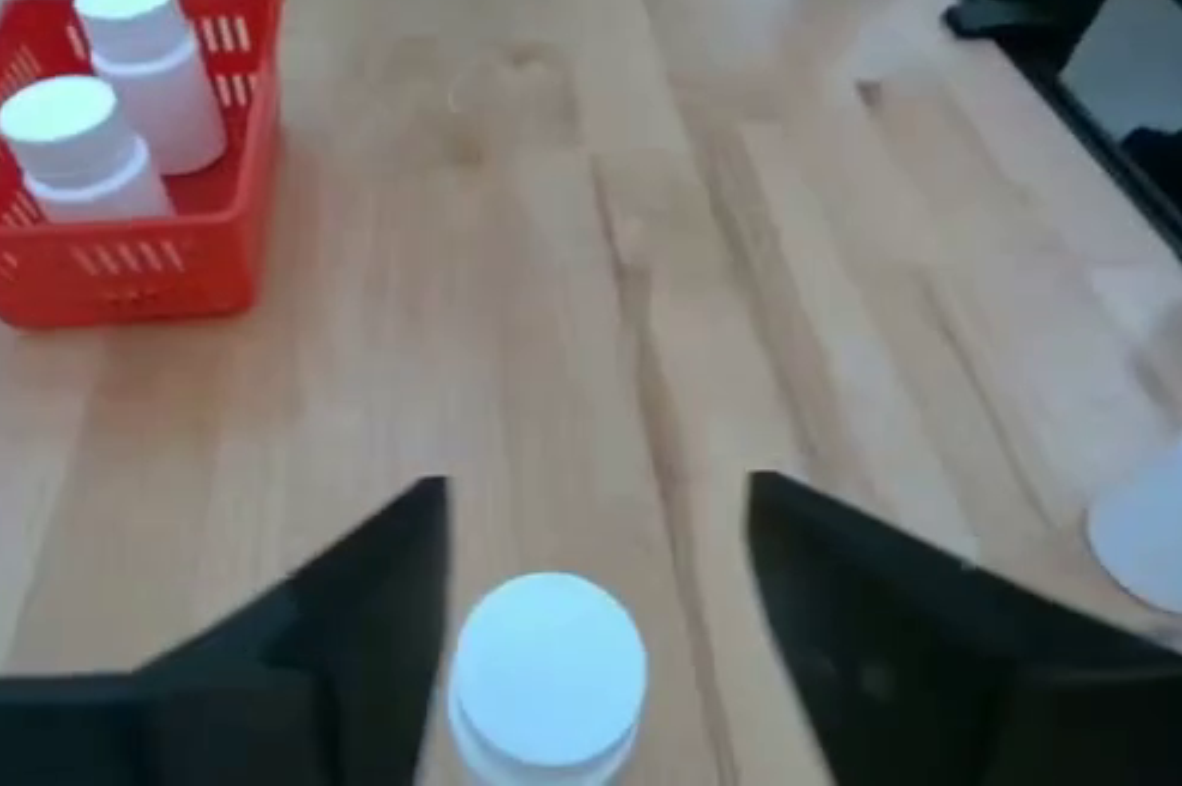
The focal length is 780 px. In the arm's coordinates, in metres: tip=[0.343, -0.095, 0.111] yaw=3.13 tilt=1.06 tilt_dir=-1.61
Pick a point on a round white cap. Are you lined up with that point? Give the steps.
Round white cap: at (547, 672)
Going straight down, the gripper lands at: (563, 631)
Error right in the picture: about -0.003 m
Error up in the picture: about -0.008 m
Picture right, in the arm's axes = (cos(yaw), sin(yaw)) = (cos(3.13), sin(3.13)) = (-1.000, 0.012)
Picture up, in the arm's axes = (-sin(yaw), cos(yaw)) = (-0.012, -1.000)
Move = error right * picture right + error up * picture up = -0.003 * (-1.000, 0.012) + (-0.008) * (-0.012, -1.000) = (0.003, 0.008) m
Goal = tip + move = (0.343, -0.095) + (0.003, 0.008) = (0.346, -0.087) m
Distance to move = sqrt(0.003^2 + 0.008^2) = 0.009 m
Lined up (within 0.02 m)? 0.009 < 0.02, so yes
